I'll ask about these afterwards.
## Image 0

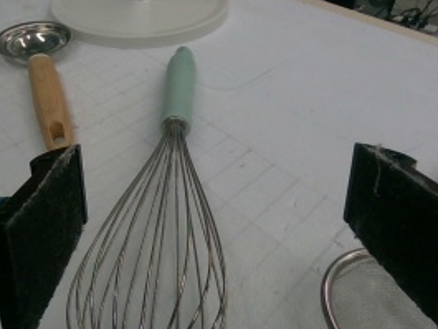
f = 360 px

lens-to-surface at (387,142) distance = 0.271 meters
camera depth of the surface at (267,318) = 0.174 meters
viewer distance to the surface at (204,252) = 0.195 meters
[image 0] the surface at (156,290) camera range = 0.178 meters
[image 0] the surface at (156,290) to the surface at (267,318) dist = 0.054 meters
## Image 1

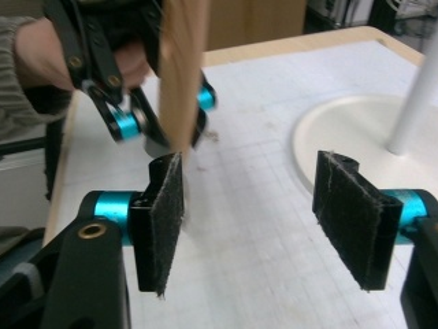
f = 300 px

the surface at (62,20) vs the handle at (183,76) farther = The surface at (62,20)
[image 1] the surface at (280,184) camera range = 0.294 meters
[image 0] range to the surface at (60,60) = 0.321 meters
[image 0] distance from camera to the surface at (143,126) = 0.263 meters
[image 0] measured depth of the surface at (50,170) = 0.079 meters
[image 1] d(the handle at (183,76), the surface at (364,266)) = 0.103 meters
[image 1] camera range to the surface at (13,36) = 0.232 meters
